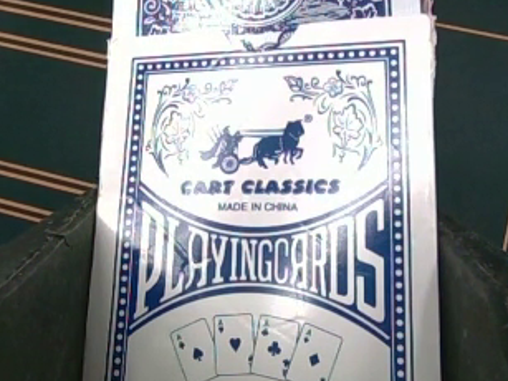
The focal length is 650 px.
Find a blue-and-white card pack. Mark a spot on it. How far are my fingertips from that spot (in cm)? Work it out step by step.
Where the fingertips would meet: at (257, 208), depth ≈ 14.9 cm
Blue-and-white card pack: at (262, 363), depth ≈ 10.9 cm
Forward = object depth - fingertip depth = 10.9 - 14.9 = -4.0 cm
Right of the fingertips ≈ 0.1 cm
Down from the fingertips ≈ 2.1 cm
Straight-line distance = √(forward² + right² + down²) = √((-4.0)² + 0.1² + 2.1²) = 4.5 cm
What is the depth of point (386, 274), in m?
0.11
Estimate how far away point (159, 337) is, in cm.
7.0
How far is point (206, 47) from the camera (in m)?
0.13
